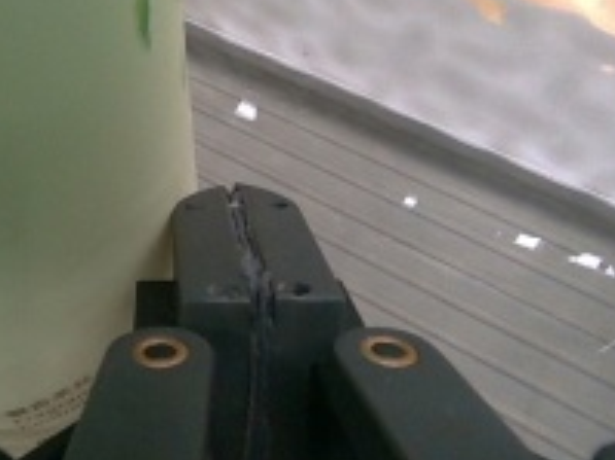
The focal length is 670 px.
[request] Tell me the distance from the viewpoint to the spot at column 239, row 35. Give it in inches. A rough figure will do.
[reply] 8 inches
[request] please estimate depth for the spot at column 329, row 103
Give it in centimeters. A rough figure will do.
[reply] 21 centimeters
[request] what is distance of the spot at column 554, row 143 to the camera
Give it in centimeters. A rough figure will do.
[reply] 20 centimeters
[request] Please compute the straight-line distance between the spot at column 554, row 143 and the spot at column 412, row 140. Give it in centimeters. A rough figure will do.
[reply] 4 centimeters
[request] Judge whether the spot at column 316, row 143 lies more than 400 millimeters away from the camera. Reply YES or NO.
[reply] NO
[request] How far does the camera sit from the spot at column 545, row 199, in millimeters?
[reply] 202 millimeters
